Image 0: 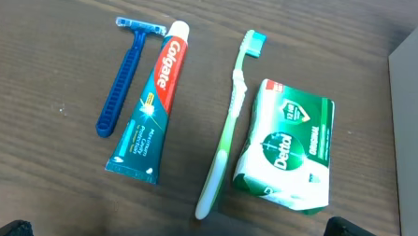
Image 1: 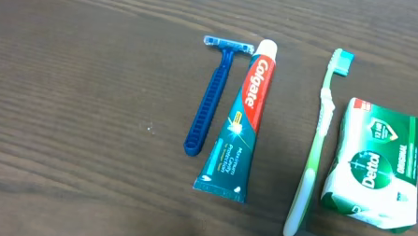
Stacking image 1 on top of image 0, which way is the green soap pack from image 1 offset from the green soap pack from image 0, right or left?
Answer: Right
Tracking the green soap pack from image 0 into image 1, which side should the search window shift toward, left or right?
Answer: Right
